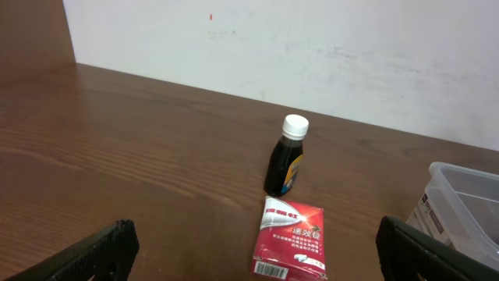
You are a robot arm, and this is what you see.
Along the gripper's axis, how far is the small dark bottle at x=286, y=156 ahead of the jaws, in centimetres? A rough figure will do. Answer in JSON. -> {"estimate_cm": 21}
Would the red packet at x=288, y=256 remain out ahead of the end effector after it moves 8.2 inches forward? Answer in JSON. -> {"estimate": false}
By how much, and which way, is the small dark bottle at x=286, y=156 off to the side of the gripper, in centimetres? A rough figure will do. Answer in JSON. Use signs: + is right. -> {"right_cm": 4}
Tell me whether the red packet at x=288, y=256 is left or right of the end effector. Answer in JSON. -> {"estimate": "right"}
